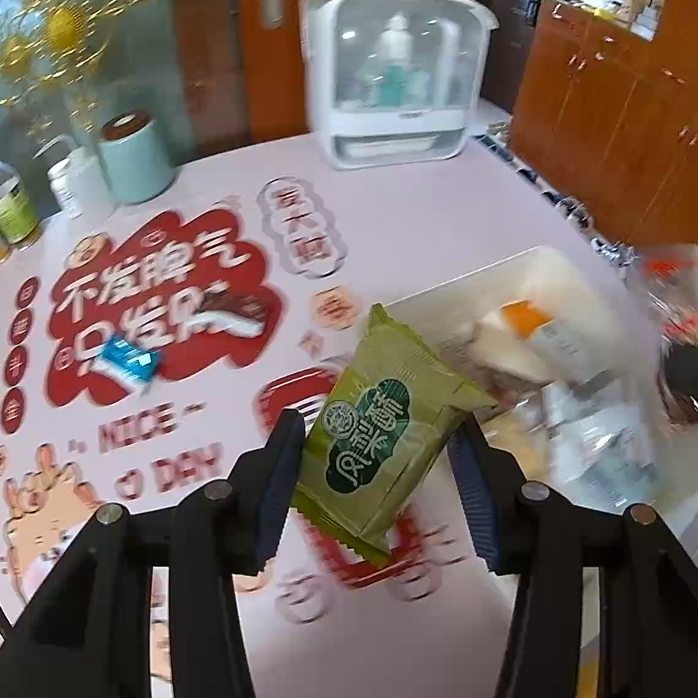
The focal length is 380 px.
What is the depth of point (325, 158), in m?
0.595
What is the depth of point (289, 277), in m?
0.438
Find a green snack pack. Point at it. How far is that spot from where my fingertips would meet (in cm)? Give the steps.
Where the fingertips would meet: at (369, 422), depth ≈ 13.1 cm
Green snack pack: at (391, 410), depth ≈ 10.2 cm
Forward = object depth - fingertip depth = 10.2 - 13.1 = -2.9 cm
Right of the fingertips ≈ 0.6 cm
Down from the fingertips ≈ -1.1 cm
Straight-line distance = √(forward² + right² + down²) = √((-2.9)² + 0.6² + (-1.1)²) = 3.2 cm
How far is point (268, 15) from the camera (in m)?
0.451
